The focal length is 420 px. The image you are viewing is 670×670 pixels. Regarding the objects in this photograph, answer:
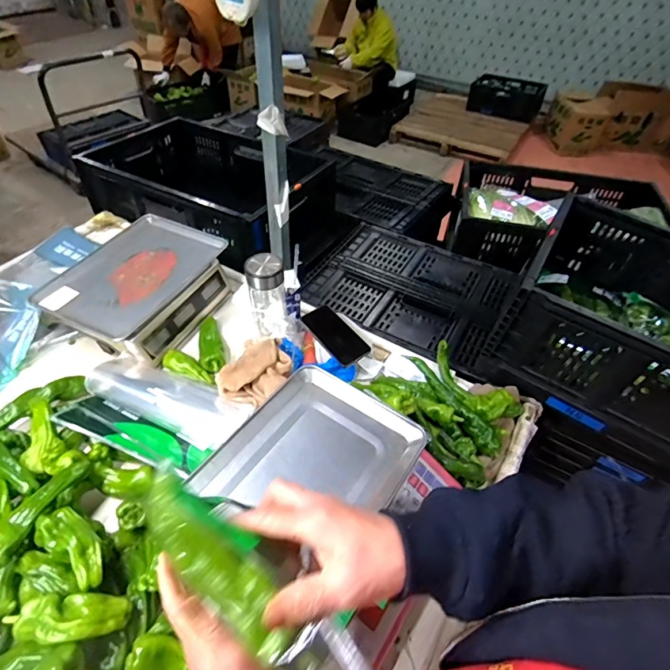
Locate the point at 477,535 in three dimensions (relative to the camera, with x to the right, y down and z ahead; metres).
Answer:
(0.106, 0.150, 0.314)

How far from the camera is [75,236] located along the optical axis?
106.8 centimetres

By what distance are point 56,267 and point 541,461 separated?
1183 millimetres

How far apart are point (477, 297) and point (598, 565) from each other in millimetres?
757

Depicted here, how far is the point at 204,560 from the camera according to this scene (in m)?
0.305

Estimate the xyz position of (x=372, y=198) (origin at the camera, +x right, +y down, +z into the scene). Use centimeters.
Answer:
(12.0, -44.1, 136.0)

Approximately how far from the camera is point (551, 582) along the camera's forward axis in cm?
31.9

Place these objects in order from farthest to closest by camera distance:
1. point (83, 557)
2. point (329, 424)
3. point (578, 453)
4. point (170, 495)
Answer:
point (578, 453), point (329, 424), point (83, 557), point (170, 495)

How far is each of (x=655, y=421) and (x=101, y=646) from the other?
0.877 meters

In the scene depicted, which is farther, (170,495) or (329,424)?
(329,424)

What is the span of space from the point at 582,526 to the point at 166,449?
23.69 inches

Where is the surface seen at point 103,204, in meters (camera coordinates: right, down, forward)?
(-0.641, -0.361, 1.163)

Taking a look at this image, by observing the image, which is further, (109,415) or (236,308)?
(236,308)

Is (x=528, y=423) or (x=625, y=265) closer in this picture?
(x=528, y=423)

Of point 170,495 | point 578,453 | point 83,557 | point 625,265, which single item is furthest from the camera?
point 625,265

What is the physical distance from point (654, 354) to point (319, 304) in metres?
0.624

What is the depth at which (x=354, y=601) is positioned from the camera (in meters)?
0.288

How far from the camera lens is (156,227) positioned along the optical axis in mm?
939

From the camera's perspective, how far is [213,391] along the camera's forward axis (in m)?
0.736

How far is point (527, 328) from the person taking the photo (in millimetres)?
714

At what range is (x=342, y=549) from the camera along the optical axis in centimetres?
30.2

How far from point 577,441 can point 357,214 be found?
0.832 meters

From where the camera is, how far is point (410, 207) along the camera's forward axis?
4.322 ft
